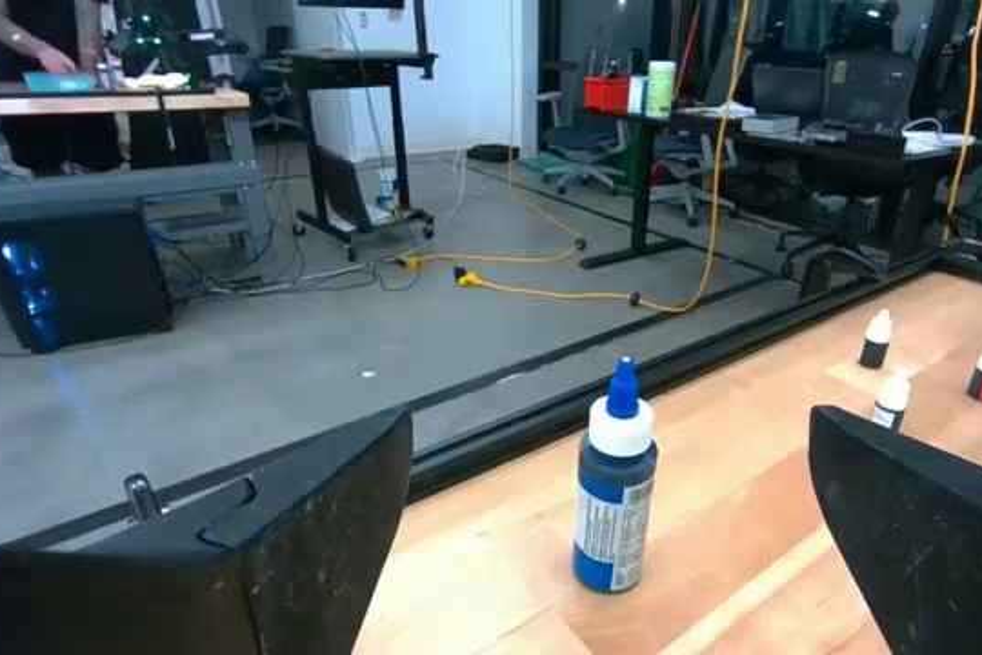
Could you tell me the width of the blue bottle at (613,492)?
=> 3.2 centimeters.
